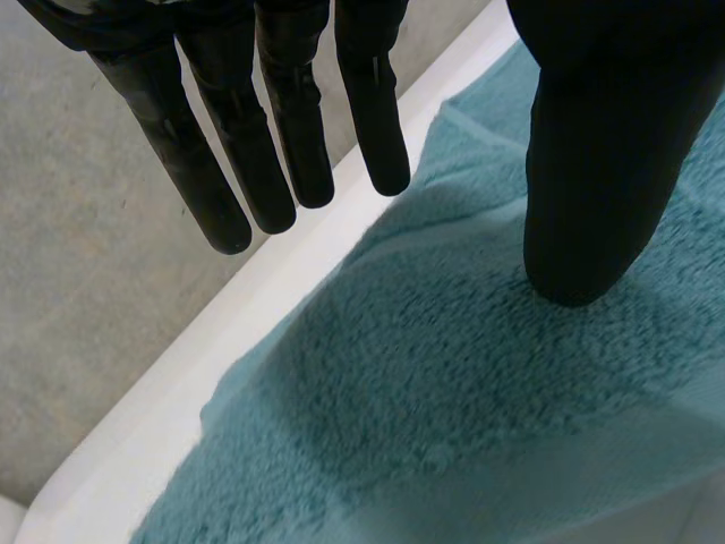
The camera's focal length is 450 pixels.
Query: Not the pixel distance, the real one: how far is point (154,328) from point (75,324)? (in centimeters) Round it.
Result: 8 centimeters
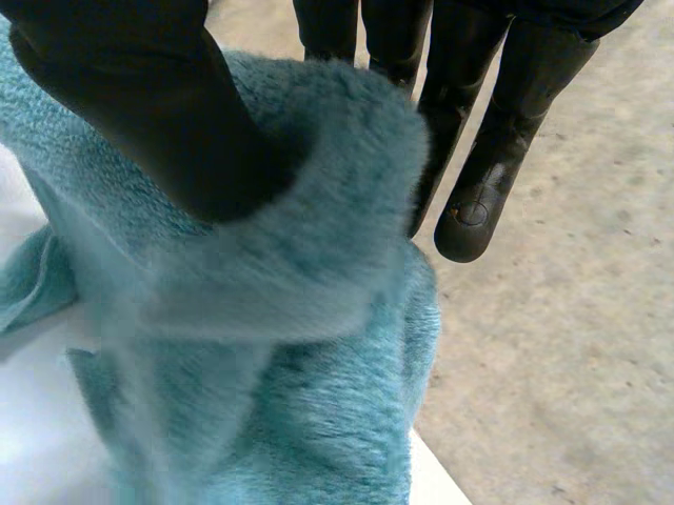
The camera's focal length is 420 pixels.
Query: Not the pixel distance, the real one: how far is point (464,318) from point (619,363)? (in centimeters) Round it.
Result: 19 centimeters
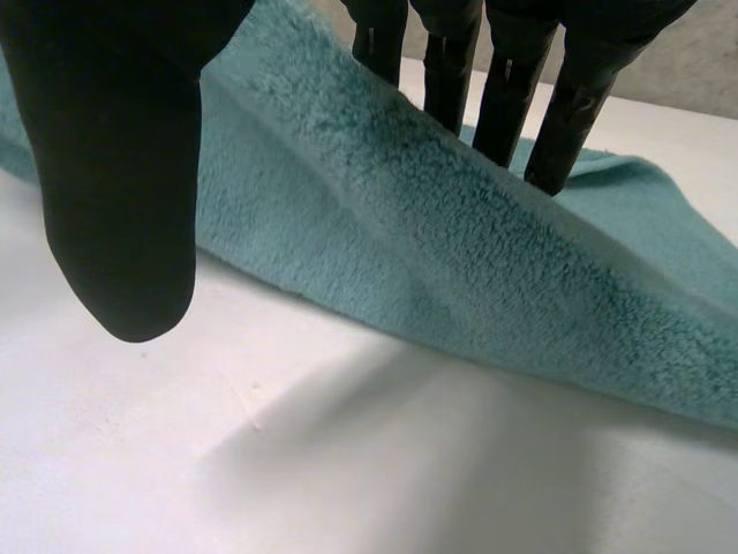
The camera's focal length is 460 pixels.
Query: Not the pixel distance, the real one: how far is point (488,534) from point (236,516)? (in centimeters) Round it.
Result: 8 centimeters
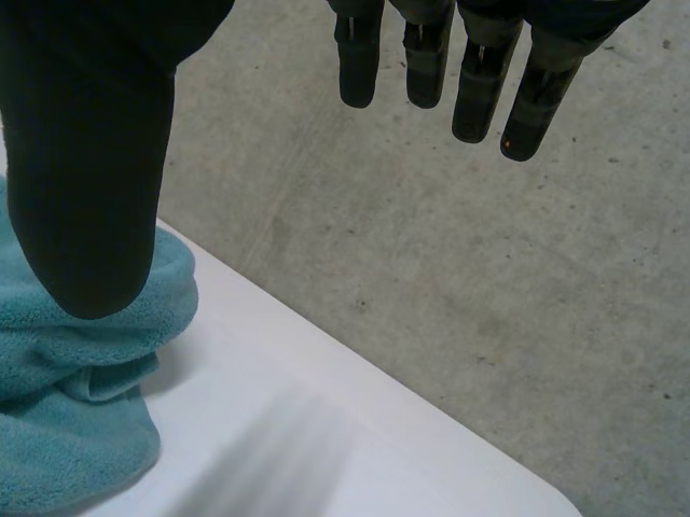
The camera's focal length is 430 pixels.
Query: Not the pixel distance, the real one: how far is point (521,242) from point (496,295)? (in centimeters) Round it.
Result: 9 centimeters
